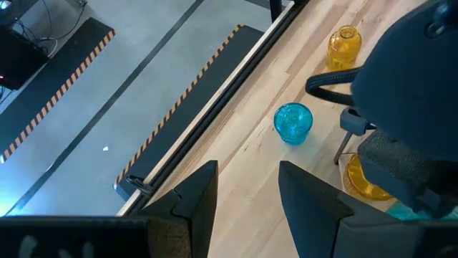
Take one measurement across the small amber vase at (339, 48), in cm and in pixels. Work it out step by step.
Real size ≈ 6.0 cm
Opposite edges: (329, 46), (359, 52)
Size in pixels = sqrt((359 - 329)^2 + (52 - 46)^2) = 31 px
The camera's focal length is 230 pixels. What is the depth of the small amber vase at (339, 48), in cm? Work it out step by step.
Depth = focal length * real size / size in pixels = 230 * 6.0 / 31 = 44.5 cm
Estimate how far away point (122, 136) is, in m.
1.715
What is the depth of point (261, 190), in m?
0.470
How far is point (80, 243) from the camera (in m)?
0.034
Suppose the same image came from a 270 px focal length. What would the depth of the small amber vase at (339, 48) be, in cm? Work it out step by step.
Depth = focal length * real size / size in pixels = 270 * 6.0 / 31 = 52.3 cm
